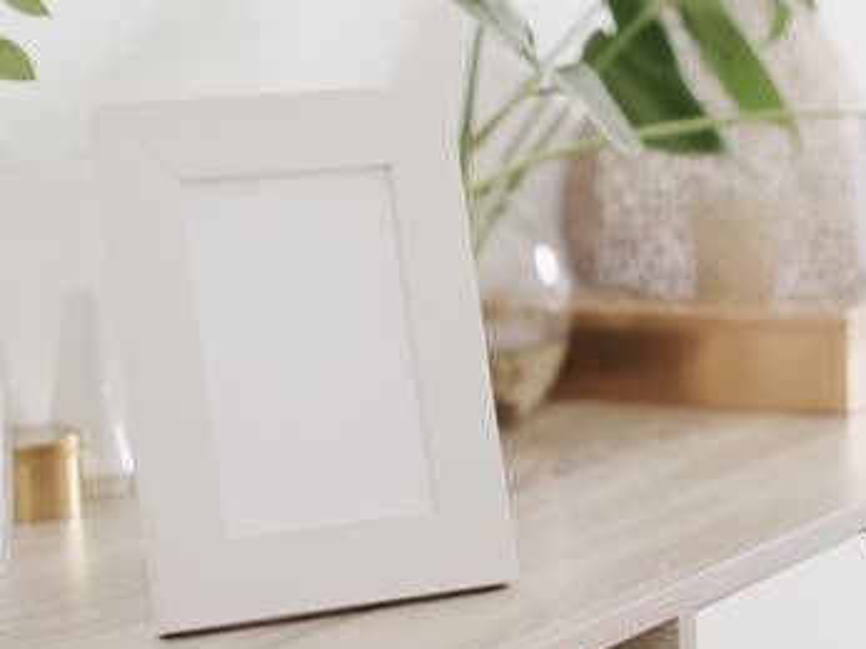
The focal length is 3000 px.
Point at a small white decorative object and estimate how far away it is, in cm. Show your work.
Position in the image: (303, 355)
Edges: (263, 101), (343, 605)
Size in pixels = √((343 − 263)² + (605 − 101)²) = 510 px
Actual size ≈ 22.2 cm
Depth = focal length × actual size / size in pixels = 3000 × 22.2 / 510 = 130.6 cm
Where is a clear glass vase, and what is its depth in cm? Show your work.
Position in the image: (522, 308)
Edges: (520, 198), (525, 415)
Size in pixels = √((525 − 520)² + (415 − 198)²) = 217 px
Actual size ≈ 12.1 cm
Depth = focal length × actual size / size in pixels = 3000 × 12.1 / 217 = 167.3 cm
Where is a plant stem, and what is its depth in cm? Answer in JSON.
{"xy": [657, 136], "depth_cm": 162.8}
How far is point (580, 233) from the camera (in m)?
1.814
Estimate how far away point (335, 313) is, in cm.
131.1
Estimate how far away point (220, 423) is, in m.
1.287
